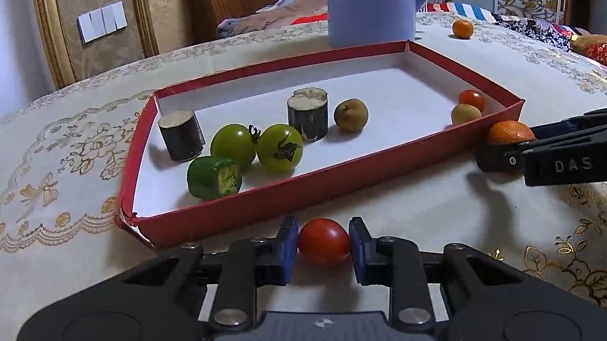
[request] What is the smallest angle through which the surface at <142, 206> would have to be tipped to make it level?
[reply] Approximately 64 deg
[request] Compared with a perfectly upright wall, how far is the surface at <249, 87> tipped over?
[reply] Approximately 12 deg
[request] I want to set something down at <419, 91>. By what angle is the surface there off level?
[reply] Approximately 2 deg
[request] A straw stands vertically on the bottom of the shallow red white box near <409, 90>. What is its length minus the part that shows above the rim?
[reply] Approximately 3.1 centimeters
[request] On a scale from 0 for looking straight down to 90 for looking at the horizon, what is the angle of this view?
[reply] Approximately 52 deg
